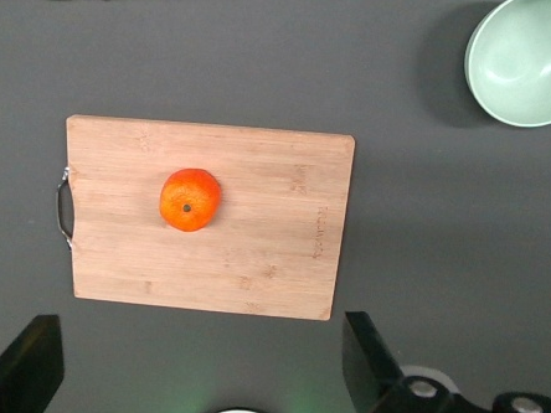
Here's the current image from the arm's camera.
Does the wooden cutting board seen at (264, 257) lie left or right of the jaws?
Right

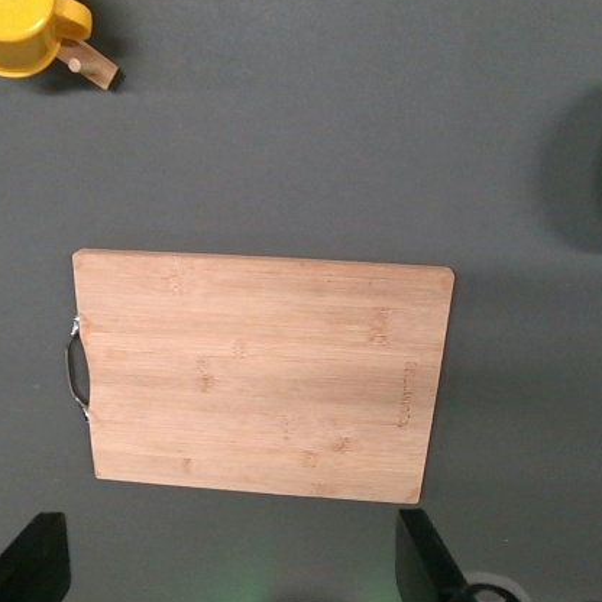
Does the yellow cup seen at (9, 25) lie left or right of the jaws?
Left

